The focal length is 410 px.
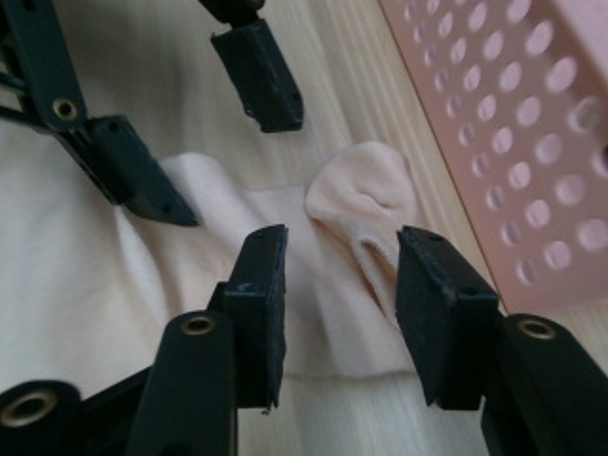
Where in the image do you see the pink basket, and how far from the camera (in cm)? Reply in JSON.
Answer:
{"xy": [555, 122], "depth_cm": 12.6}

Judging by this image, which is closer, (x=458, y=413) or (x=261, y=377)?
(x=261, y=377)

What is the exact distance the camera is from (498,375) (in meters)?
0.069

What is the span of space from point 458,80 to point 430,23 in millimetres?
35

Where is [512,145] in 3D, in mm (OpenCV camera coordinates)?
(73, -29, 145)

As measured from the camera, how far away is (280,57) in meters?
0.150

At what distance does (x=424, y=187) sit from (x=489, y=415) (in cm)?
12.5

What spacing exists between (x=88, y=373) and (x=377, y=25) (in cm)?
21.4

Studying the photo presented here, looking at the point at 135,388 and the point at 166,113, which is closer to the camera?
the point at 135,388

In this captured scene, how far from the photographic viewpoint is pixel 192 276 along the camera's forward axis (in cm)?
14.6

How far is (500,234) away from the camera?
6.21 inches

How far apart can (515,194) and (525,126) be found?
0.024 metres

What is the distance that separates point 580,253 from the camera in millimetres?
123

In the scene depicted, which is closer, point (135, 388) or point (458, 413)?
point (135, 388)

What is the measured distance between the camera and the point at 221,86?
7.46 inches

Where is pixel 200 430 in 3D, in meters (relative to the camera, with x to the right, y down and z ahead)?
(-0.012, 0.024, 0.048)

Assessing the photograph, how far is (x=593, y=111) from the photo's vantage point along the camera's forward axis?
11.3 centimetres

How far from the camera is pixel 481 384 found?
0.243 ft
